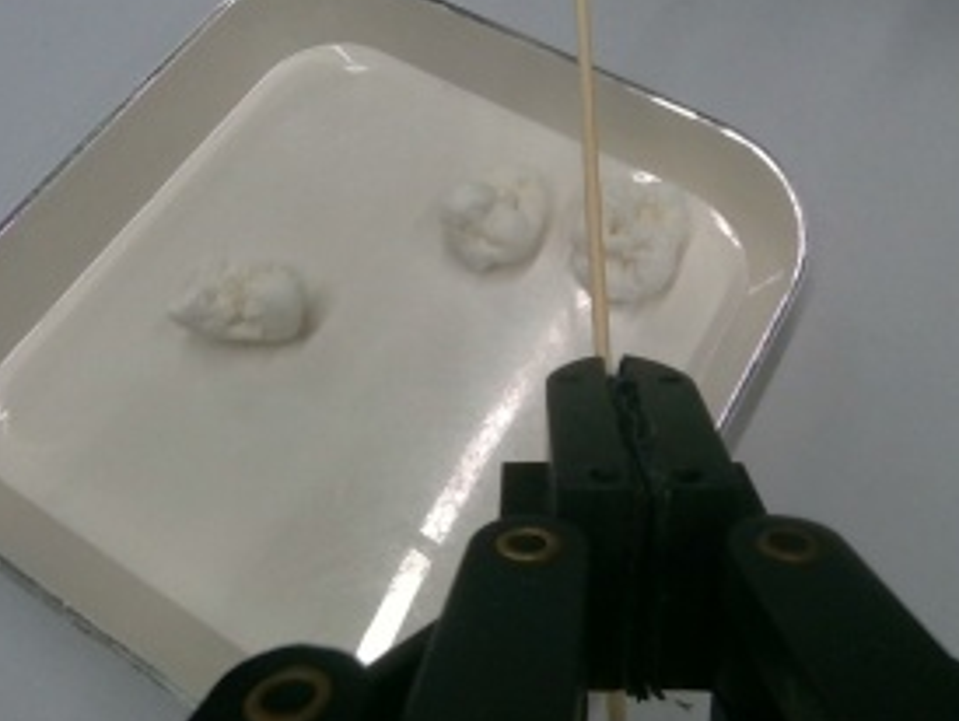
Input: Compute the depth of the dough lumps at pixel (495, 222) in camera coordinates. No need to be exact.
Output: about 16 cm
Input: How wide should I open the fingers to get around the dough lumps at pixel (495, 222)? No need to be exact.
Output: about 2 cm
